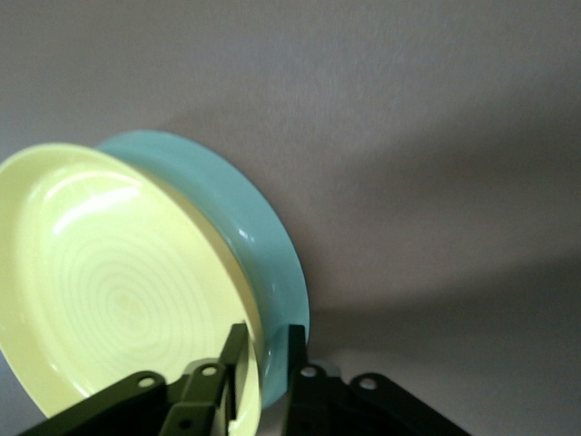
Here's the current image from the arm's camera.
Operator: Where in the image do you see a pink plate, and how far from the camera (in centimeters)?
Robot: can't see any pink plate
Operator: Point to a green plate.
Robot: (244, 226)
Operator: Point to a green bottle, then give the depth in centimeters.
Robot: not in frame
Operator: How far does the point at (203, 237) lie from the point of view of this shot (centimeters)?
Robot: 15.3 cm
